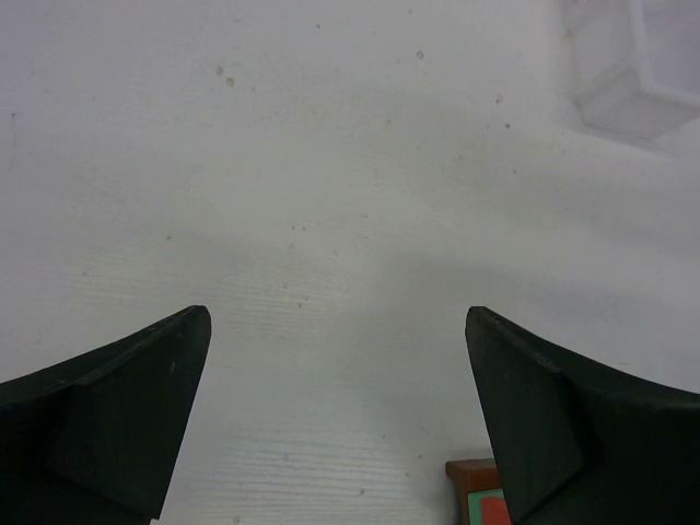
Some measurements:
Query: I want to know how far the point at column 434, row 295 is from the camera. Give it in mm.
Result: approximately 350 mm
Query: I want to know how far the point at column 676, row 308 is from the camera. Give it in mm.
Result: approximately 440 mm
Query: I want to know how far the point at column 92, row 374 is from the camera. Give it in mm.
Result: approximately 95 mm
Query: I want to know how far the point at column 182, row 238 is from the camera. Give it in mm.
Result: approximately 293 mm
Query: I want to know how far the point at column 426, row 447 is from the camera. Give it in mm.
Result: approximately 319 mm
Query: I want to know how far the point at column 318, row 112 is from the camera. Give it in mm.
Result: approximately 349 mm
